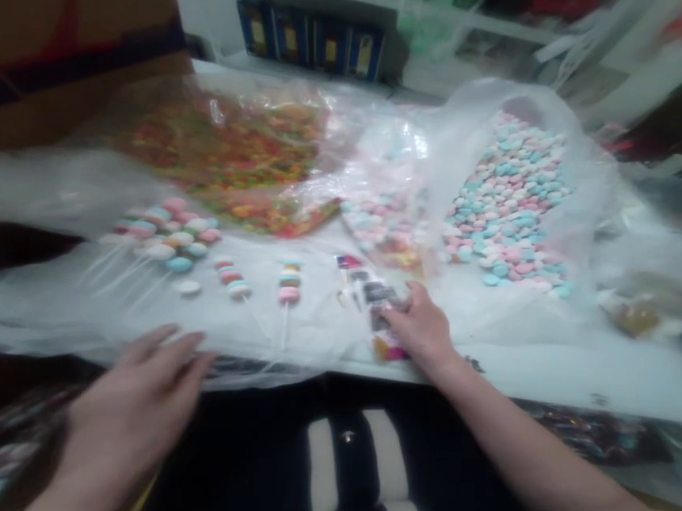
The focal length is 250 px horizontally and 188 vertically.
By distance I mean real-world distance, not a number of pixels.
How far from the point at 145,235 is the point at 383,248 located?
1.159 feet

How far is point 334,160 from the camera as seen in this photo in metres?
0.520

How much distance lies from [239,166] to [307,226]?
0.273 m

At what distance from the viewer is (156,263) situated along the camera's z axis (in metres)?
0.401

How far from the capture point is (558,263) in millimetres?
434

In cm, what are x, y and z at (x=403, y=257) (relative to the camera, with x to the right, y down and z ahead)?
(10.8, 0.4, 42.2)

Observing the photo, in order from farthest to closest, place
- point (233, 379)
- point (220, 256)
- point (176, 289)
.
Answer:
point (220, 256) > point (176, 289) > point (233, 379)

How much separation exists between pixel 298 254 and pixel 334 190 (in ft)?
0.562

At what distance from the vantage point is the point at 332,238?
1.529 feet

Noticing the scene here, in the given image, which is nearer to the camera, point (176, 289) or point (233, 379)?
point (233, 379)

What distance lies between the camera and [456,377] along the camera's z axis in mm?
268

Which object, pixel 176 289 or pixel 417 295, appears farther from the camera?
pixel 176 289

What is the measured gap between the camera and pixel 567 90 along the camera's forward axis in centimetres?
82.9

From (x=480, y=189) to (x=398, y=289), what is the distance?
359 millimetres

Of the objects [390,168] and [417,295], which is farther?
[390,168]

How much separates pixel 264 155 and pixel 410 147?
1.094 feet

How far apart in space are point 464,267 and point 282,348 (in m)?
0.350

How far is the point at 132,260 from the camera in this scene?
0.399 meters

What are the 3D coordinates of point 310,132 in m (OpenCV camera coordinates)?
(-0.064, -0.358, 0.557)

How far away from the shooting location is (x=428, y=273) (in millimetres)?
406

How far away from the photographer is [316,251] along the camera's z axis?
0.443 meters

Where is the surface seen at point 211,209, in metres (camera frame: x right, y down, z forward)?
(-0.218, -0.105, 0.457)

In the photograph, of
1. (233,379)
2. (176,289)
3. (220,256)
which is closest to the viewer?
(233,379)
